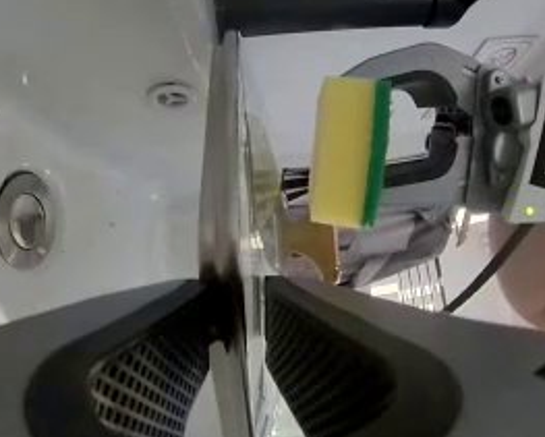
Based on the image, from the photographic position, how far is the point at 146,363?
7.4 cm

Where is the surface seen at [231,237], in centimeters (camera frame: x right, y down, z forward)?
(-1.3, 0.6, 10.4)

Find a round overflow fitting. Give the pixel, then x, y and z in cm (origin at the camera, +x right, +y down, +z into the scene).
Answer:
(27,214), at (-14.4, 0.6, 15.7)

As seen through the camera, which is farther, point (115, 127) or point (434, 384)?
point (115, 127)

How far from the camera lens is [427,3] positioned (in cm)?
17.2

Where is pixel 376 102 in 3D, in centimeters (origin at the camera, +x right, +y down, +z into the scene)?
(5.1, -5.3, 14.1)

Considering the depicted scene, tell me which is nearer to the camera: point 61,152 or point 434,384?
point 434,384

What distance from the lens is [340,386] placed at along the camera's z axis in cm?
8.1

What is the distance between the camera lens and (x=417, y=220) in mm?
1001

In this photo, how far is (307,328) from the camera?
93 mm

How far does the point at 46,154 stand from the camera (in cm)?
17.0

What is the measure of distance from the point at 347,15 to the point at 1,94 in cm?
22.0

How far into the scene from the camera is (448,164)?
0.210 metres

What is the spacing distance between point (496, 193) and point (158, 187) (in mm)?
301

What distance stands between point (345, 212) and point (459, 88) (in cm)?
12.8

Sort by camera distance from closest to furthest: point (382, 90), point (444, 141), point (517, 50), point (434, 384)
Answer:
point (434, 384) < point (382, 90) < point (444, 141) < point (517, 50)

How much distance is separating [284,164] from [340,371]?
67.8cm

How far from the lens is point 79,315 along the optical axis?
0.075 meters
